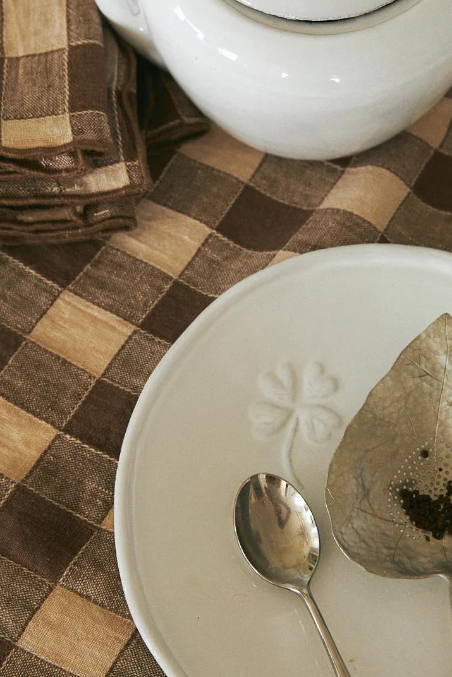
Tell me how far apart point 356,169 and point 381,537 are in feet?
0.84

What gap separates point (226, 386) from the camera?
53cm

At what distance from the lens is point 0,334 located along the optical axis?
0.59 metres

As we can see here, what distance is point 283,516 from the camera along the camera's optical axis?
0.49 m

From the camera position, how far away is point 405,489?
487 mm

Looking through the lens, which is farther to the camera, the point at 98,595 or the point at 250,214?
the point at 250,214

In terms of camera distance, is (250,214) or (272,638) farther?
(250,214)

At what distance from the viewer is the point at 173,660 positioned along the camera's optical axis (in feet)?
1.52

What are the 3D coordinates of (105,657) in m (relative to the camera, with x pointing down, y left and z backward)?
(0.17, 0.06, -0.51)

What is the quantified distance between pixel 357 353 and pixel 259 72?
172mm

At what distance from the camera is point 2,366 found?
0.58 metres

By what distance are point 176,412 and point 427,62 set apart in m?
0.24

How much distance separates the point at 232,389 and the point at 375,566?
0.12 m

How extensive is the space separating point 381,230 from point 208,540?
9.0 inches

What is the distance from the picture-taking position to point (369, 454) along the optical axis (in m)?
0.49

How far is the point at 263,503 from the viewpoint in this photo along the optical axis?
493mm

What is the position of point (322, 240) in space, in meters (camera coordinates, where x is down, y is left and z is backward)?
(-0.06, -0.06, -0.59)

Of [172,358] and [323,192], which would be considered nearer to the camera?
[172,358]

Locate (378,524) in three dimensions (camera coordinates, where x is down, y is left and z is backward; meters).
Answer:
(0.10, -0.08, -0.48)

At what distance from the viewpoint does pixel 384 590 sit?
0.48m

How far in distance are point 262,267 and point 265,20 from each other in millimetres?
176
